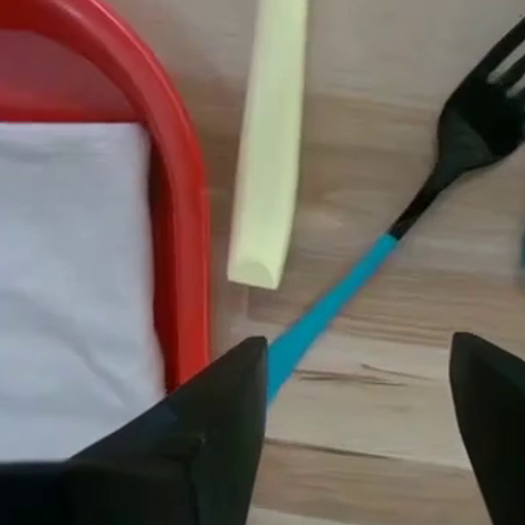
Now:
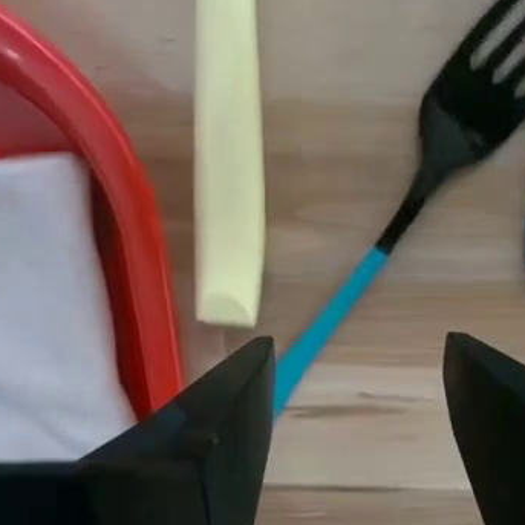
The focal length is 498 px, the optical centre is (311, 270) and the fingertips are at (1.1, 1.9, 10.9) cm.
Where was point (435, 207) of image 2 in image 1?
[444, 203]
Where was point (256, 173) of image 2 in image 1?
[293, 156]
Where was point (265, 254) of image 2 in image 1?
[293, 228]
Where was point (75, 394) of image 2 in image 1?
[113, 330]
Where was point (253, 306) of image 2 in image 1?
[277, 273]
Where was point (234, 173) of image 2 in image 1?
[274, 154]
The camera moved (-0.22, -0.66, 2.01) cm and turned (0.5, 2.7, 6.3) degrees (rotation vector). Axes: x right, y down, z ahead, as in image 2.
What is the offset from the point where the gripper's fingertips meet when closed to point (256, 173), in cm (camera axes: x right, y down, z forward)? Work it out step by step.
Match in image 1: (293, 156)
Lens distortion: small
Corrected for the turn = (293, 156) rotated by (-0.5, -2.7, -6.3) degrees = (257, 164)
Shift in y = 164 - 173 = -9 px, too small to triangulate
Estimated depth ~ 13.1 cm
Right of the camera = (x - centre x) * depth / focal length = (256 - 311) * 13.1 / 498 = -1.4 cm
Down from the camera = (y - centre y) * depth / focal length = (173 - 270) * 13.1 / 498 = -2.6 cm
From the fingertips = (right, down, depth) - fingertips = (-1.4, -2.6, 13.1) - (1.1, 1.9, 10.9) = (-2.5, -4.5, 2.2) cm
Between the fingers? no
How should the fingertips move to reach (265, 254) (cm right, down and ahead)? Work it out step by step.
Match in image 1: (293, 228)
Lens distortion: small
Corrected for the turn = (293, 228) rotated by (-0.5, -2.7, -6.3) degrees = (265, 236)
Shift in y = 236 - 254 = -18 px
Pixels from centre = 236 - 270 = -34 px
Depth = (focal length * move down - pixels from centre * move ahead) / shift = (498 * (-0.66) - (-34) * 2.01) / (-18) = (-328.68 - (-68.34)) / (-18) = -260.34 / (-18) = 14.5 cm
Right of the camera = (x - centre x) * depth / focal length = (265 - 311) * 14.5 / 498 = -1.3 cm
Down from the camera = (y - centre y) * depth / focal length = (254 - 270) * 14.5 / 498 = -0.5 cm
From the fingertips = (right, down, depth) - fingertips = (-1.3, -0.5, 14.5) - (1.1, 1.9, 10.9) = (-2.4, -2.4, 3.6) cm
Between the fingers? no
